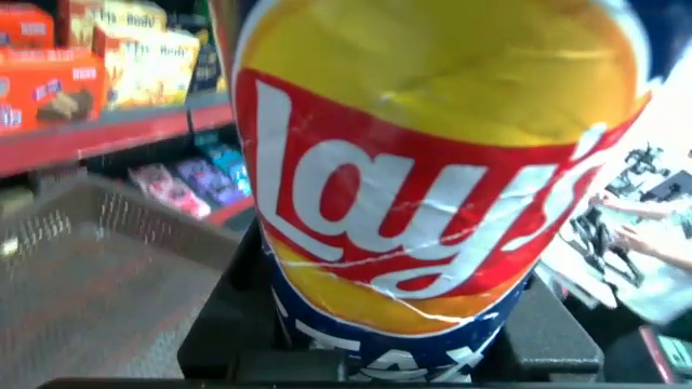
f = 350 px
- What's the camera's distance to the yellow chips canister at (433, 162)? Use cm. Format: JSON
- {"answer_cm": 5}
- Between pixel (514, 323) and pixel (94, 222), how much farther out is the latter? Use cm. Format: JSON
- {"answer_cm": 50}
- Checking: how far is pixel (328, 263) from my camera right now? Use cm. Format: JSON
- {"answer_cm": 6}
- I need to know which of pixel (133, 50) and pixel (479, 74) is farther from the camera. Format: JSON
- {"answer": "pixel (133, 50)"}
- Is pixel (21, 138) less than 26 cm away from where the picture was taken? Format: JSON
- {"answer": false}
